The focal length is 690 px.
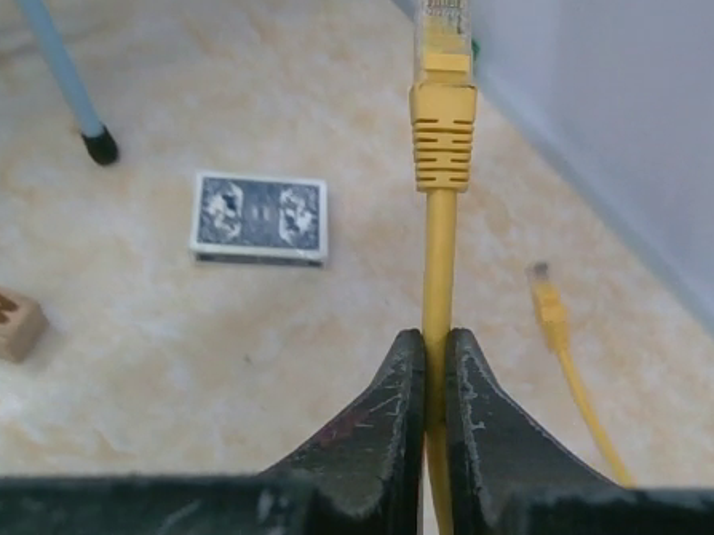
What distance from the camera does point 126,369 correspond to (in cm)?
44.1

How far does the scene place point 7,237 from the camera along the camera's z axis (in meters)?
0.473

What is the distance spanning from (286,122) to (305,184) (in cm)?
7.7

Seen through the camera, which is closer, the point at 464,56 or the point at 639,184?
the point at 464,56

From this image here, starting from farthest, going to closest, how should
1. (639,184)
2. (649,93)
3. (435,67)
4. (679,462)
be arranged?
(639,184), (649,93), (679,462), (435,67)

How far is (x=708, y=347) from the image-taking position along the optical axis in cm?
51.4

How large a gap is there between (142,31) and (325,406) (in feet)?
1.135

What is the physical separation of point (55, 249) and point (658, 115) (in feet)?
1.440

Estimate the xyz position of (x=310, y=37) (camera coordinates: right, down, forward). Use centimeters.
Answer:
(-3.9, -20.2, 61.3)

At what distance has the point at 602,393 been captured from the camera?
47.9cm

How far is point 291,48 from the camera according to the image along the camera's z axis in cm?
60.1

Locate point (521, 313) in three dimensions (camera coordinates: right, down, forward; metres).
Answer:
(0.123, 0.034, 0.503)

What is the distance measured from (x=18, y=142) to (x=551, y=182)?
1.320ft

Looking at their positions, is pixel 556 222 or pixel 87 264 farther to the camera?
pixel 556 222

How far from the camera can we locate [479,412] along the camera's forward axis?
0.096 metres

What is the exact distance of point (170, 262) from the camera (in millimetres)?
481

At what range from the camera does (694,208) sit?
516 mm

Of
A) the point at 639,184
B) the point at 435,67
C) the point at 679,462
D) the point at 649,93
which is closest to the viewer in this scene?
the point at 435,67

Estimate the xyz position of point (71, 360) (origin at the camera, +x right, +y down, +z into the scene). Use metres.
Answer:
(-0.167, 0.055, 0.440)

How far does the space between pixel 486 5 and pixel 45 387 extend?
18.04 inches

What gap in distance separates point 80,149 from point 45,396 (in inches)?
7.15

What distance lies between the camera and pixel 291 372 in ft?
1.492
